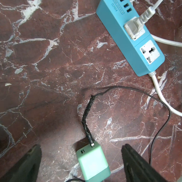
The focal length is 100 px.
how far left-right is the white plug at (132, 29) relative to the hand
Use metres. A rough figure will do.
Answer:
Roughly 0.09 metres right for the white plug at (132, 29).
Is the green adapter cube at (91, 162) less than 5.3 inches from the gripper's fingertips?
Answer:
Yes
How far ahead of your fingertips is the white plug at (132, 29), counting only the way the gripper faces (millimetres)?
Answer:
It's 142 millimetres.
